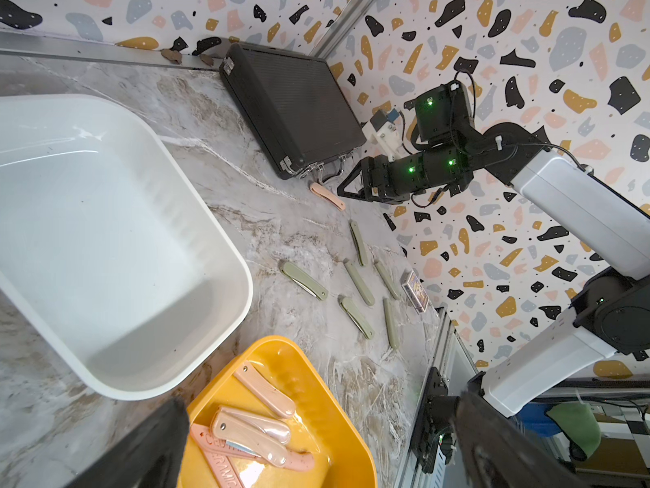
The camera is separated from the spot at pixel (367, 160) by 17.6 inches.
As far as I can tell, the spot at pixel (312, 262) is 18.8 inches from the camera.
The camera is separated from the spot at pixel (571, 133) by 21.6 inches.
